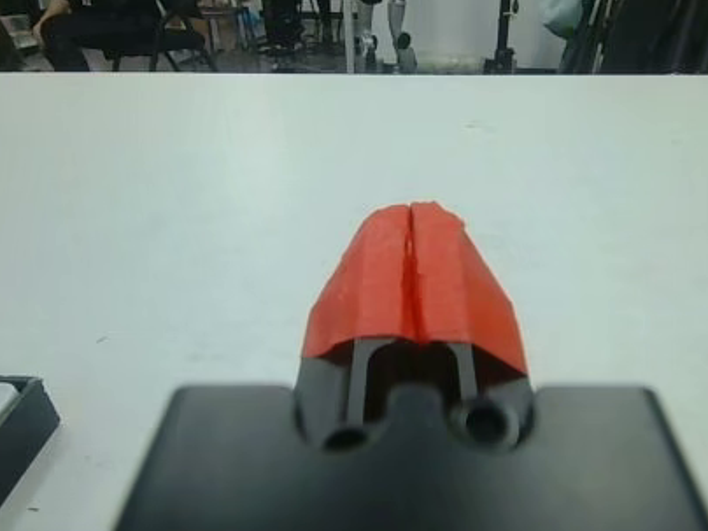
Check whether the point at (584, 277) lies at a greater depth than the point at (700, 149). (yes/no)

No.

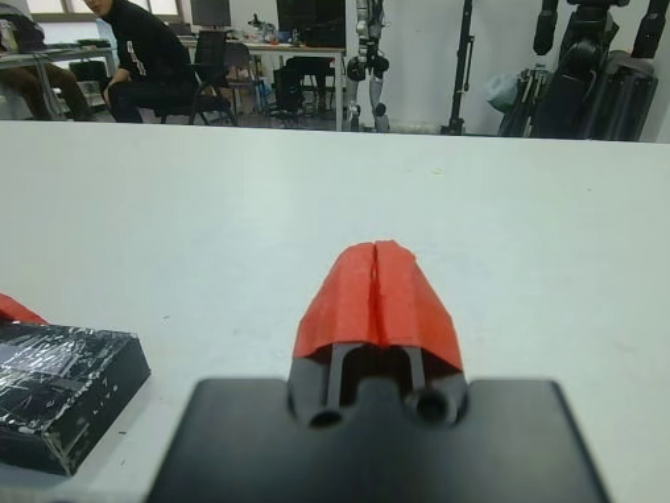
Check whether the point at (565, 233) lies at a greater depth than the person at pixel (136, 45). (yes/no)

No.

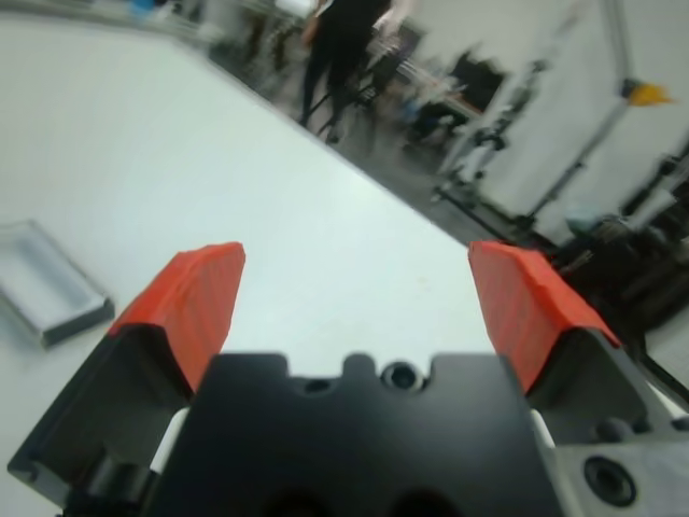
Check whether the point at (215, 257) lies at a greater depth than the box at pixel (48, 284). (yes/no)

No.

